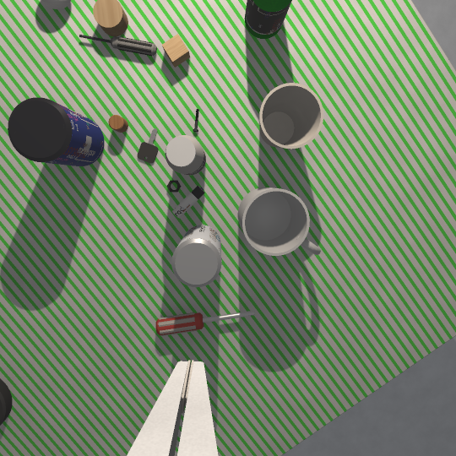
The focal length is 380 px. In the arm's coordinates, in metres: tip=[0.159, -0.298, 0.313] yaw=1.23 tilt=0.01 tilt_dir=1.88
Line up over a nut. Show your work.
Nut: at (169, 186)
Going straight down, the gripper lands at: (209, 246)
Error right in the picture ≈ -0.058 m
Error up in the picture ≈ 0.060 m
Picture right, in the arm's axes = (cos(yaw), sin(yaw)) = (cos(1.23), sin(1.23)) = (0.334, 0.942)
Picture up, in the arm's axes = (-sin(yaw), cos(yaw)) = (-0.942, 0.334)
Move = error right × picture right + error up × picture up = -0.058 × (0.334, 0.942) + 0.060 × (-0.942, 0.334) = (-0.076, -0.035) m
New position = tip + move = (0.159, -0.298) + (-0.076, -0.035) = (0.083, -0.333) m
Distance to move = √((-0.076)² + (-0.035)²) = 0.084 m
Lined up already (within 0.02 m)? 0.084 ≥ 0.02, so no
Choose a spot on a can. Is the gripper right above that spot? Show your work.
Can: at (198, 257)
Going straight down, the gripper lands at: (209, 246)
Error right in the picture ≈ -0.012 m
Error up in the picture ≈ -0.012 m
Picture right, in the arm's axes = (cos(yaw), sin(yaw)) = (cos(1.23), sin(1.23)) = (0.334, 0.942)
Picture up, in the arm's axes = (-sin(yaw), cos(yaw)) = (-0.942, 0.334)
Move = error right × picture right + error up × picture up = -0.012 × (0.334, 0.942) + (-0.012) × (-0.942, 0.334) = (0.007, -0.015) m
New position = tip + move = (0.159, -0.298) + (0.007, -0.015) = (0.166, -0.313) m
Distance to move = √(0.007² + (-0.015)²) = 0.017 m
Lined up (within 0.02 m)? 0.017 < 0.02, so yes
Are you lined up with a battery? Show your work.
Battery: at (188, 202)
Going straight down, the gripper lands at: (209, 246)
Error right in the picture ≈ -0.031 m
Error up in the picture ≈ 0.040 m
Picture right, in the arm's axes = (cos(yaw), sin(yaw)) = (cos(1.23), sin(1.23)) = (0.334, 0.942)
Picture up, in the arm's axes = (-sin(yaw), cos(yaw)) = (-0.942, 0.334)
Move = error right × picture right + error up × picture up = -0.031 × (0.334, 0.942) + 0.040 × (-0.942, 0.334) = (-0.048, -0.016) m
New position = tip + move = (0.159, -0.298) + (-0.048, -0.016) = (0.111, -0.314) m
Distance to move = √((-0.048)² + (-0.016)²) = 0.051 m
Lined up (within 0.02 m)? 0.051 ≥ 0.02, so no
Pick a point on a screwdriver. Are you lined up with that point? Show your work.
Screwdriver: at (191, 322)
Going straight down, the gripper lands at: (209, 246)
Error right in the picture ≈ -0.025 m
Error up in the picture ≈ -0.124 m
Picture right, in the arm's axes = (cos(yaw), sin(yaw)) = (cos(1.23), sin(1.23)) = (0.334, 0.942)
Picture up, in the arm's axes = (-sin(yaw), cos(yaw)) = (-0.942, 0.334)
Move = error right × picture right + error up × picture up = -0.025 × (0.334, 0.942) + (-0.124) × (-0.942, 0.334) = (0.108, -0.065) m
New position = tip + move = (0.159, -0.298) + (0.108, -0.065) = (0.267, -0.363) m
Distance to move = √(0.108² + (-0.065)²) = 0.126 m
Lined up (within 0.02 m)? 0.126 ≥ 0.02, so no
